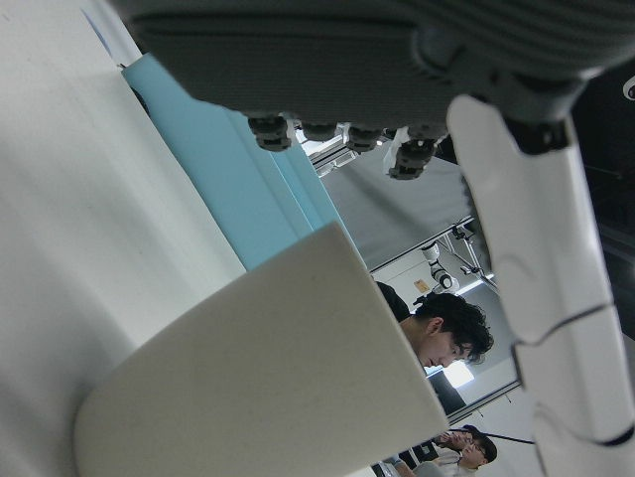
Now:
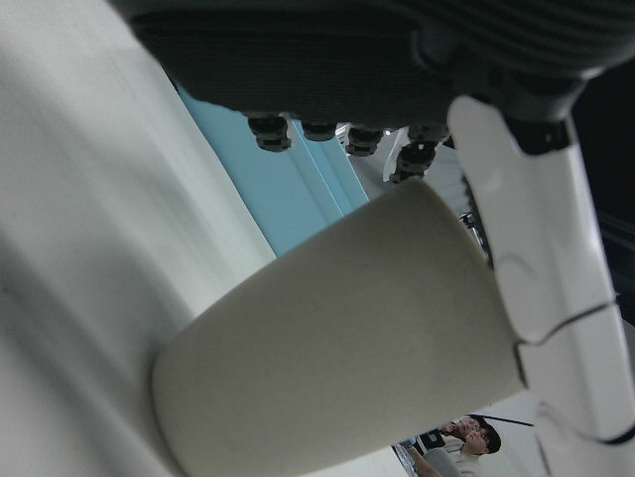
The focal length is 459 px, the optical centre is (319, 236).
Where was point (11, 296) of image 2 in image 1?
out of view
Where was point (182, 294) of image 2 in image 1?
[126, 328]
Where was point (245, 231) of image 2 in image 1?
[215, 250]
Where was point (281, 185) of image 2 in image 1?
[255, 202]
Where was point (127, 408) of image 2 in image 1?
[42, 456]
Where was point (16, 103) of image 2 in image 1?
out of view
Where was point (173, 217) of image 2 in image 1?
[126, 246]
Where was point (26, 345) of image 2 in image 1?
out of view
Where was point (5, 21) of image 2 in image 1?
out of view
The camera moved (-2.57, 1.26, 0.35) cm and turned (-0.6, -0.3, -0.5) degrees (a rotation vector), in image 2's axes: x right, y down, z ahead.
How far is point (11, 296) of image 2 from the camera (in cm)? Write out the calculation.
In image 1: out of view, so can't triangulate
Estimated depth ≈ 10.9 cm
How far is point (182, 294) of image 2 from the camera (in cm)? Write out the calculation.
In image 1: (126, 328)
Lens distortion: small
Corrected for the turn = (126, 328) rotated by (0.6, 0.3, 0.5) degrees = (128, 321)
Shift in x = 128 − 182 = -54 px
Pixels from centre = 128 − 319 = -191 px
Depth = (focal length × move right − pixels from centre × move ahead) ÷ shift = (459 × (-2.57) − (-191) × 0.35) ÷ (-54) = (-1179.63 − (-66.85)) ÷ (-54) = -1112.78 ÷ (-54) = 20.6 cm
